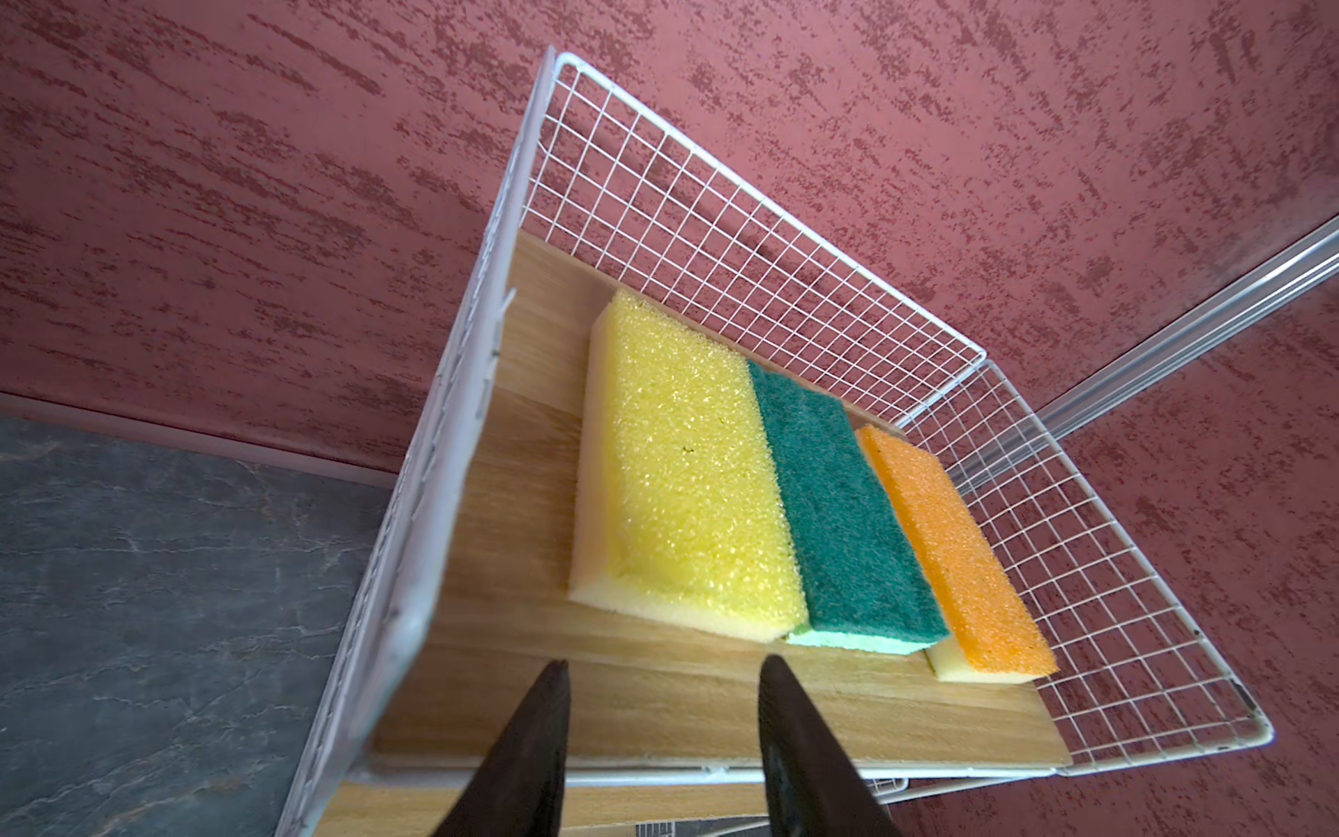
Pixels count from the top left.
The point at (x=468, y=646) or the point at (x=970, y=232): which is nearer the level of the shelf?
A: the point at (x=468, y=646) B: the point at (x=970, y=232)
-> A
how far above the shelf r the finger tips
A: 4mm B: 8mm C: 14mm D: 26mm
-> D
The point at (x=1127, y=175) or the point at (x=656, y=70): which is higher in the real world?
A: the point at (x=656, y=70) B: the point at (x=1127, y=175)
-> B
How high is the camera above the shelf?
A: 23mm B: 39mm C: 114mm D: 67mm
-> C
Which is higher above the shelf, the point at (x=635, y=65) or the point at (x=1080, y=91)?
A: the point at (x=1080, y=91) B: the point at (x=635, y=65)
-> A
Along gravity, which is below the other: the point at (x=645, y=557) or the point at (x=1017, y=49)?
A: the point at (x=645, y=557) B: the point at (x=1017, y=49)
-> A
